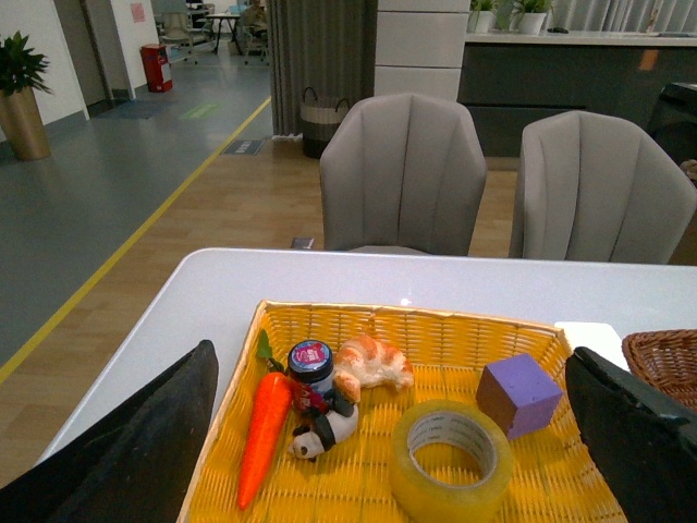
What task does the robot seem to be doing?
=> Picking up or sorting small items
Compute the norm of the vector from the surface at (393, 268) to the surface at (651, 317). [inches] Return JSON.
=> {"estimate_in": 16.0}
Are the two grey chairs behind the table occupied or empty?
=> Both grey chairs are empty.
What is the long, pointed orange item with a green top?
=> It is a carrot, probably a toy one.
If I'm looking through this camera, how far away is the surface at (685, 449) (inches)? Return JSON.
=> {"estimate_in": 2.7}
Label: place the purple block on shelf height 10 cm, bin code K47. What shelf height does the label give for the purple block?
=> 10 cm
